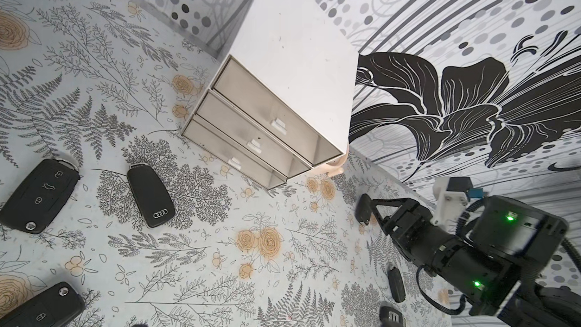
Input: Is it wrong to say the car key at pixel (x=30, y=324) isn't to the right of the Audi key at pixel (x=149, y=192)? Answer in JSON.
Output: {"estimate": "no"}
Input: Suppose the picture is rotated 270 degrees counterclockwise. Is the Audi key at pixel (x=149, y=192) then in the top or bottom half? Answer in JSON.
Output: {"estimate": "top"}
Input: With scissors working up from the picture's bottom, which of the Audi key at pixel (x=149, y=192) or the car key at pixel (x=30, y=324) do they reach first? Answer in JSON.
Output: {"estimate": "the car key"}
